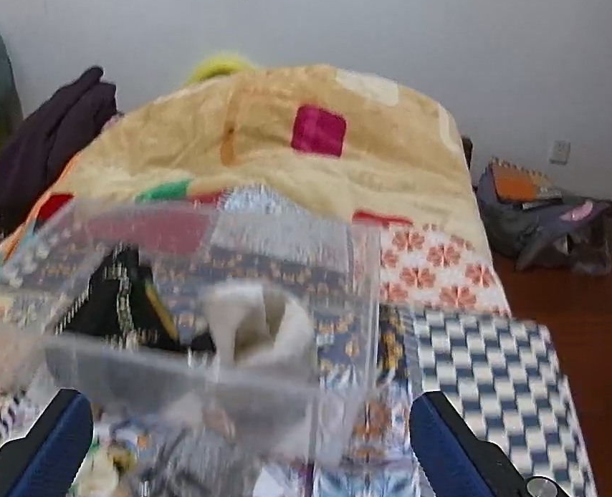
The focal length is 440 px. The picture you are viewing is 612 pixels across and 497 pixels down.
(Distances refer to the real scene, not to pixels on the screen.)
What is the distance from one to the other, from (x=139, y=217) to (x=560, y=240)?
1.303m

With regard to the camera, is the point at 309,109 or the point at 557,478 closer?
the point at 557,478

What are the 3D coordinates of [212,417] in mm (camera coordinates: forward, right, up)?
(230, -51, -94)

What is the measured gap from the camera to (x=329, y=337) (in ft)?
1.082

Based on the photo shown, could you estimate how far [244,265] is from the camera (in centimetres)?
37.7

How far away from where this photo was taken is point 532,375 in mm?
304

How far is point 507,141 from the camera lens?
1.540 metres

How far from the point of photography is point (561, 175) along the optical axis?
158.4 cm

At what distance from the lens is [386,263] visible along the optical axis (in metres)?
0.514

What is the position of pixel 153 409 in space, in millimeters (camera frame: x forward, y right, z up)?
(239, -89, -96)

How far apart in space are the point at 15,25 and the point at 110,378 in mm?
1844

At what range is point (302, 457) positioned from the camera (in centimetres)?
24.1

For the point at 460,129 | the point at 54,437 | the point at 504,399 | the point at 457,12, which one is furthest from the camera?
the point at 460,129

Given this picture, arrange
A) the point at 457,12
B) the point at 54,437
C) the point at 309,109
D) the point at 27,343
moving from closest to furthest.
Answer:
the point at 54,437 → the point at 27,343 → the point at 309,109 → the point at 457,12

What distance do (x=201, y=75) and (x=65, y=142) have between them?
2.618 feet

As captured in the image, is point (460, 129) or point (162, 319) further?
point (460, 129)

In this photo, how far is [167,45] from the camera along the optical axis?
143.9cm

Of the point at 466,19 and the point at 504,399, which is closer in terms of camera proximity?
the point at 504,399

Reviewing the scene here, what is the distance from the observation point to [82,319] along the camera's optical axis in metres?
0.239

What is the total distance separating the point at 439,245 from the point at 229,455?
1.315ft

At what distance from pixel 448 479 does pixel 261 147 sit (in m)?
0.670

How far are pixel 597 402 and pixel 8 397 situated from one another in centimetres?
121.5

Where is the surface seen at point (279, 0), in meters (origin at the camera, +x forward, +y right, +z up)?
(1.332, -0.066, 0.841)
